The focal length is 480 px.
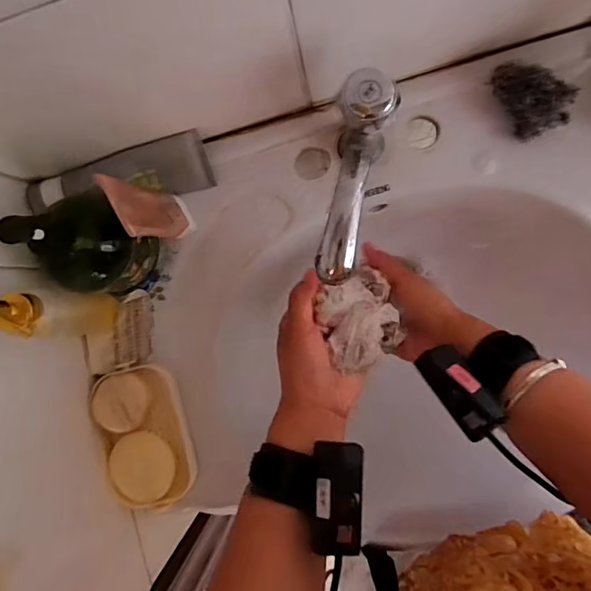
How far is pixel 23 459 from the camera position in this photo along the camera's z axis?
0.39m

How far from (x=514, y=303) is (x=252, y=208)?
29.0 cm

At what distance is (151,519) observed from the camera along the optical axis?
552mm

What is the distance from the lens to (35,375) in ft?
1.33

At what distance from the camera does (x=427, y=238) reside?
1.815ft

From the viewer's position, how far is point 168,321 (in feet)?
1.56

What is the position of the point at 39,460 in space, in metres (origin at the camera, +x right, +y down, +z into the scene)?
(-0.212, 0.136, 0.399)

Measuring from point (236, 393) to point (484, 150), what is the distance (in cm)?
33.2

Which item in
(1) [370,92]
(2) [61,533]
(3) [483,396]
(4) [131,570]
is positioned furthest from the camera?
(4) [131,570]

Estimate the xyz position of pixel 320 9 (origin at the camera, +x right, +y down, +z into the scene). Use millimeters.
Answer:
(21, -234, 385)

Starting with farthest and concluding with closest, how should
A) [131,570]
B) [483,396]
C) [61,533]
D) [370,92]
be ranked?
[131,570] > [61,533] > [483,396] > [370,92]

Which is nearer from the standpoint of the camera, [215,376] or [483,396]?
[483,396]

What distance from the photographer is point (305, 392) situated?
379 mm

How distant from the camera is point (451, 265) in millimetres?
547

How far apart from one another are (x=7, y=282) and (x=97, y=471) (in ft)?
0.63

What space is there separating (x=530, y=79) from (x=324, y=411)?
1.051 feet

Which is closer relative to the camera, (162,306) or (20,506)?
(20,506)

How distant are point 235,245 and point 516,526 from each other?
0.34 m

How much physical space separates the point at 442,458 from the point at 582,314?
0.21 m

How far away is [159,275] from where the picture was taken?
1.553 ft

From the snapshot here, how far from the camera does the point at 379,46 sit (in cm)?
41.1

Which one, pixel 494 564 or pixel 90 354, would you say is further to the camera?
pixel 90 354

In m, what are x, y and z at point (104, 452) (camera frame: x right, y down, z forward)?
(-0.184, 0.151, 0.466)
